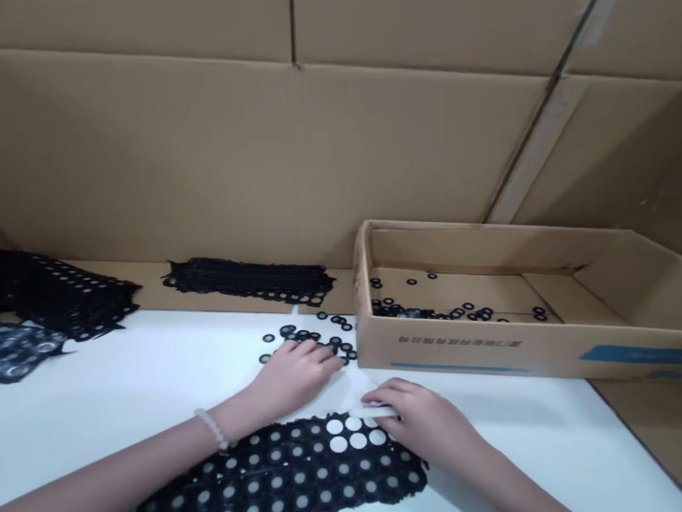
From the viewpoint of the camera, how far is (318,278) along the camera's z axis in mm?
602

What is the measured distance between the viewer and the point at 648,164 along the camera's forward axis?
50.2cm

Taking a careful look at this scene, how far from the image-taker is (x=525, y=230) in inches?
21.92

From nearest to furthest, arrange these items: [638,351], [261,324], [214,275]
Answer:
[638,351] < [261,324] < [214,275]

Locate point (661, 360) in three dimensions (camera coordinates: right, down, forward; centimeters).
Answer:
(38.6, 16.7, 33.7)

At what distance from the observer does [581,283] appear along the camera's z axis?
0.584 metres

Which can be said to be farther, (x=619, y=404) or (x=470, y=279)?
(x=470, y=279)

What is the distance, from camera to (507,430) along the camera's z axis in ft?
1.017

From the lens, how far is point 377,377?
1.276 feet

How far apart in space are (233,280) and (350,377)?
13.24 inches

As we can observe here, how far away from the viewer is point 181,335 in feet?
1.455

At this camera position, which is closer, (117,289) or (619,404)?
(619,404)

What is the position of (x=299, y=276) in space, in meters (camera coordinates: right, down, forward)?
(-0.086, 0.058, 0.604)

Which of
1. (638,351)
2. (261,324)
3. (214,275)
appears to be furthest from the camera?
(214,275)

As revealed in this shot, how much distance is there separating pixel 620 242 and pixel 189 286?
825 mm

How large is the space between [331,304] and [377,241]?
18.4 cm

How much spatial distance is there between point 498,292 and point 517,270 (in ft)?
0.305

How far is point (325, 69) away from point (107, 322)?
591mm

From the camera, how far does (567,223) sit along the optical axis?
59.4 centimetres

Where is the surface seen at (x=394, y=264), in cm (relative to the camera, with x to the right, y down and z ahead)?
(11.2, 2.4, 60.4)

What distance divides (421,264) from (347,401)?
37.2cm

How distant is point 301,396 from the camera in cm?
31.3

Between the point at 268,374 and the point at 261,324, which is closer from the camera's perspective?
the point at 268,374
